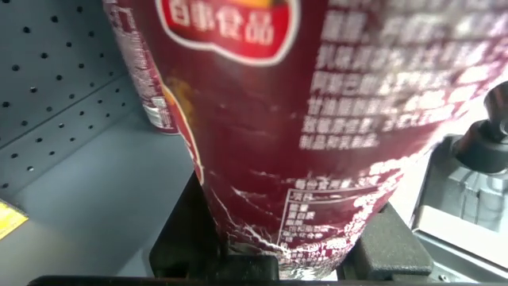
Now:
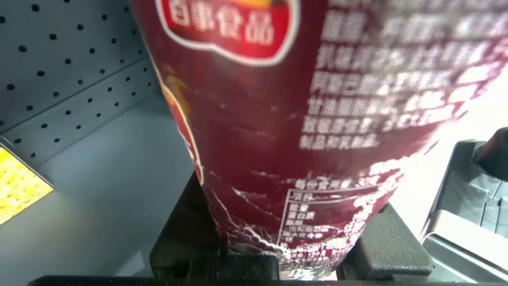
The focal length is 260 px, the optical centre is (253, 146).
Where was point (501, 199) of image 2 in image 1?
[479, 190]
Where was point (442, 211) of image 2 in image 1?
[425, 207]
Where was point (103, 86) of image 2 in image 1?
[75, 110]
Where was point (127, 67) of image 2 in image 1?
[98, 89]
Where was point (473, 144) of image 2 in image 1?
[450, 138]
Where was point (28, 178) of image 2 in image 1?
[1, 210]
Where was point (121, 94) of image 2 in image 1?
[95, 116]
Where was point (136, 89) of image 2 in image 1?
[109, 110]
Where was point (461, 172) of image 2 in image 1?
[440, 167]
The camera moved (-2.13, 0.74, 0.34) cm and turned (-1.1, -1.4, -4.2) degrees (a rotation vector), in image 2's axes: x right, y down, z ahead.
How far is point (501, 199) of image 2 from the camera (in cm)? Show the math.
Same point in image 1: (479, 190)
Lens distortion: small
Without the rotation = (479, 190) rotated by (1.1, 1.4, 4.2) degrees = (486, 203)
Disparity in x = 486 - 501 = -15 px
Pixels from centre = 486 - 253 = 233 px
Depth = (focal length * move right - pixels from centre * move ahead) / disparity = (260 * (-2.13) - 233 * 0.34) / (-15) = (-553.8 - 79.22) / (-15) = -633.02 / (-15) = 42.2 cm
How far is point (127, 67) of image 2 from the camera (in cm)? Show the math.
Same point in image 1: (98, 89)
Lens distortion: small
Without the rotation = (98, 89) rotated by (1.1, 1.4, 4.2) degrees = (110, 74)
Disparity in x = 110 - 127 = -17 px
Pixels from centre = 110 - 253 = -143 px
Depth = (focal length * move right - pixels from centre * move ahead) / disparity = (260 * (-2.13) - (-143) * 0.34) / (-17) = (-553.8 - (-48.62)) / (-17) = -505.18 / (-17) = 29.7 cm
